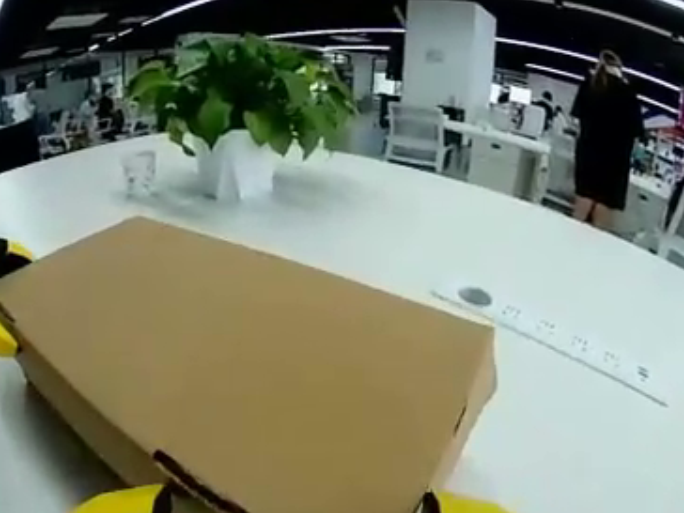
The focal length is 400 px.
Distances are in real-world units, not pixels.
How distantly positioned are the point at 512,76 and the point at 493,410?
7007mm

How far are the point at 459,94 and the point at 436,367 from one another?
5.43 meters

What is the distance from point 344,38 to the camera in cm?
568.1

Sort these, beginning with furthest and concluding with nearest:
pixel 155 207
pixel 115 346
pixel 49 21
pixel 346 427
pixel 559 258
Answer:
pixel 49 21 → pixel 155 207 → pixel 559 258 → pixel 115 346 → pixel 346 427

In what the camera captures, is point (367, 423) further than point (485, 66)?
No

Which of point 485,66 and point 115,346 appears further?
point 485,66

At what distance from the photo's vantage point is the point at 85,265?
0.711 ft

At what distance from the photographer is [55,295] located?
0.604ft

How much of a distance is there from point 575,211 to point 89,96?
638.9 cm

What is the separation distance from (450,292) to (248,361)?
0.32 m

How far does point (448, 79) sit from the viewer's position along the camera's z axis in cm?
486.7

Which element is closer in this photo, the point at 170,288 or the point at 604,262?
the point at 170,288

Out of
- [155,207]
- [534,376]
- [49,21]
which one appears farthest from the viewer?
[49,21]

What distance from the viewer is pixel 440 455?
0.381 feet

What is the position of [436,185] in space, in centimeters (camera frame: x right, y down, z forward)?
(23.0, -17.4, 93.1)

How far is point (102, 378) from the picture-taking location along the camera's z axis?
0.13 metres

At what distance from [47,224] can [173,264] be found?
533 millimetres

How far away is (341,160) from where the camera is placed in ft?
3.61

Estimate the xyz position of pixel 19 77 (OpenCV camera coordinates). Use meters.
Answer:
(-4.992, -3.174, 4.372)

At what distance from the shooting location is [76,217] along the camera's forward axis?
59.0cm

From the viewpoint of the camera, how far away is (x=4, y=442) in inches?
6.90

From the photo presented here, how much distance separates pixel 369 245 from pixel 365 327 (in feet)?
1.19

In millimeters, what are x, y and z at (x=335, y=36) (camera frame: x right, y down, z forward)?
(3, -3552, 5698)
